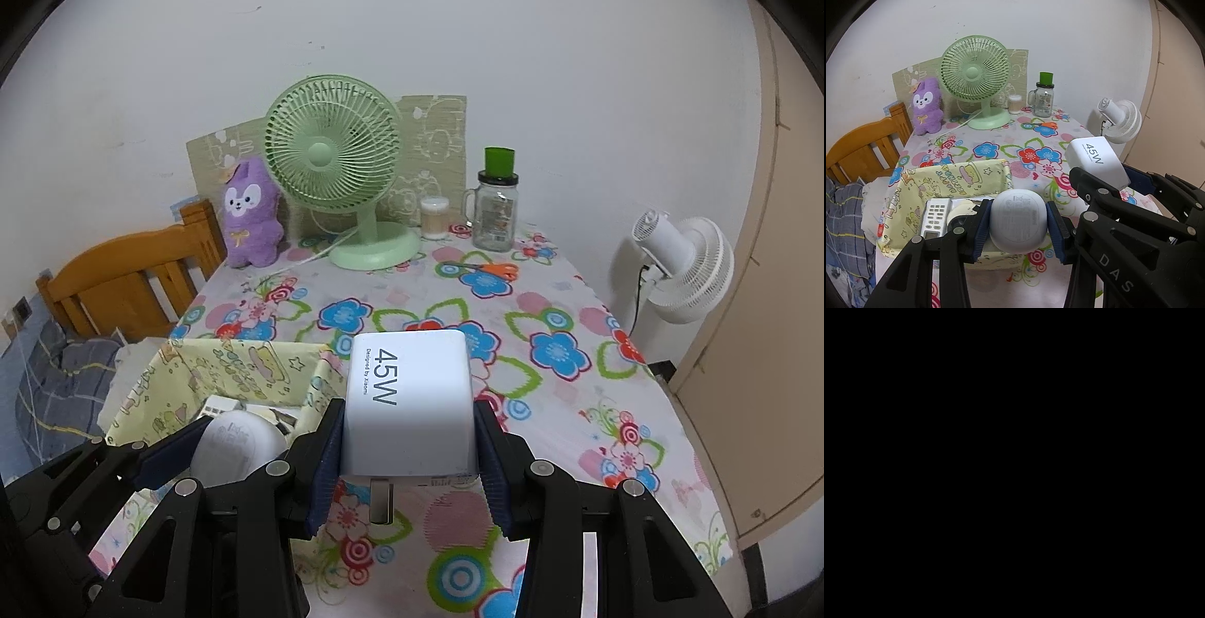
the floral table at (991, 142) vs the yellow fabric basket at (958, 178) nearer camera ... The yellow fabric basket
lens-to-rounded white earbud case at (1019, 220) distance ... 99 mm
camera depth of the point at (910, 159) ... 382 mm
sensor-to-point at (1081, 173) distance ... 104 mm
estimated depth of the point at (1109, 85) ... 689 mm
